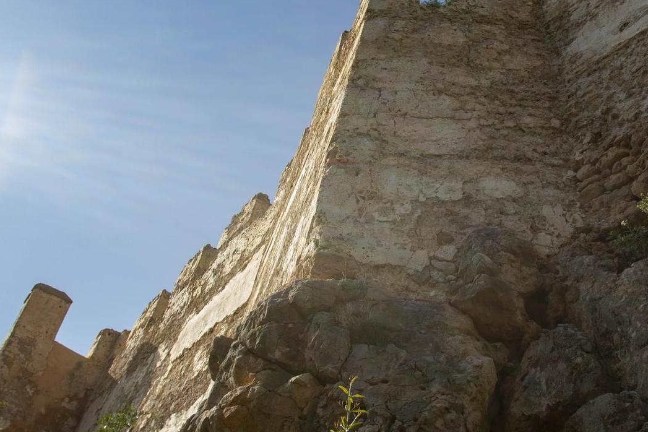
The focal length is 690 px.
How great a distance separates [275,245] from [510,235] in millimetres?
2441

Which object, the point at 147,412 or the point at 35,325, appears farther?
the point at 35,325

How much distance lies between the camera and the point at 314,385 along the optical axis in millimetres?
3920

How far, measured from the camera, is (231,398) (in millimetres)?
3950

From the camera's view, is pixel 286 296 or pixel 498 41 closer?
pixel 286 296

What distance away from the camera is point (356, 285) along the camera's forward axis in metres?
4.50

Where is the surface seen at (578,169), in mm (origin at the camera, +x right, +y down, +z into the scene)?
(2122, -392, 5581)

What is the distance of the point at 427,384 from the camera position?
3734 mm

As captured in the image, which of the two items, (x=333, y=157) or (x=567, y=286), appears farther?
(x=333, y=157)

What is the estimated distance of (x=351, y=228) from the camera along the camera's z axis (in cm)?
514

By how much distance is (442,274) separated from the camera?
489 cm

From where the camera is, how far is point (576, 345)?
12.8 ft

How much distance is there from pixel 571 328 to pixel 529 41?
3.92 meters

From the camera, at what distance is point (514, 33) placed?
7.07 metres

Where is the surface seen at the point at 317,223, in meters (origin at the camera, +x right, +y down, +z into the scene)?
(-0.03, 0.05, 5.18)

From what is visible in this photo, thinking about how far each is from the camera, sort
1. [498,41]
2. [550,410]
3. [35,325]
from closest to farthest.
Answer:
[550,410] < [498,41] < [35,325]

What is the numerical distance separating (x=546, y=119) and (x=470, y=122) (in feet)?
2.39

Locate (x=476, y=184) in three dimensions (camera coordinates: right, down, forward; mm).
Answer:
(1237, -258, 5522)

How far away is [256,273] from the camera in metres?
6.85

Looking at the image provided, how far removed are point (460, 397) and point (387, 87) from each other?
3.41m

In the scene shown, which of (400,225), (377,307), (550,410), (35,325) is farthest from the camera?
(35,325)

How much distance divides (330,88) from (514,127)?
2.25m

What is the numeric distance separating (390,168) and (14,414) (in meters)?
6.42
